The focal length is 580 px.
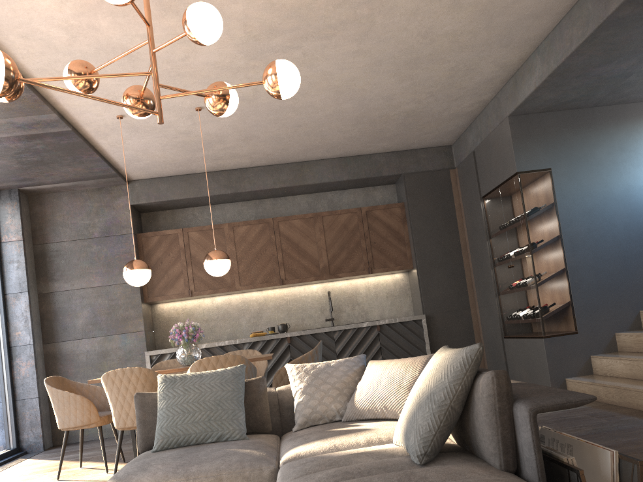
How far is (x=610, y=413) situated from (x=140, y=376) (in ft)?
11.6

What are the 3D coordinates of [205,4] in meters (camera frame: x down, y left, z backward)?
(-1.09, 0.54, -2.79)

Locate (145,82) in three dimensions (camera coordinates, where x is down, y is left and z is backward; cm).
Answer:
(-86, 96, -323)

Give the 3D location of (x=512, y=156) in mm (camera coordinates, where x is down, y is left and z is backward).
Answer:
(-819, -1874, -5736)

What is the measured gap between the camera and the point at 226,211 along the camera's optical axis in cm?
767

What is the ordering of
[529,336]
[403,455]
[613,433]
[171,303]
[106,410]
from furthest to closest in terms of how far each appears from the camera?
1. [171,303]
2. [529,336]
3. [106,410]
4. [613,433]
5. [403,455]

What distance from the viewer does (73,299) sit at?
688cm

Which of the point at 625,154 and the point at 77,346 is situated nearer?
the point at 625,154

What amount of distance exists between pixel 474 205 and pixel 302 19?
3.52 meters

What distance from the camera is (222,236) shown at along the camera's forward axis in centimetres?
726

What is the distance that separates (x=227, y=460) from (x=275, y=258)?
4666mm

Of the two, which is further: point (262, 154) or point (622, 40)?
point (262, 154)

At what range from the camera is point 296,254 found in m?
7.28

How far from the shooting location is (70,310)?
686 centimetres

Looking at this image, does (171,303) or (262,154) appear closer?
(262,154)

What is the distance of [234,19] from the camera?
402 centimetres

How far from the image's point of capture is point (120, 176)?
6824 mm

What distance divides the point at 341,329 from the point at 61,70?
4052mm

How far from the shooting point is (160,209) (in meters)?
7.52

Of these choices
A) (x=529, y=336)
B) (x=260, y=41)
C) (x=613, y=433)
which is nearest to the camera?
(x=613, y=433)

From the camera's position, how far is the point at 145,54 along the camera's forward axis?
4.31 metres

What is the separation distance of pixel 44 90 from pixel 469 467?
427cm

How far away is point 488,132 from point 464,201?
3.73ft
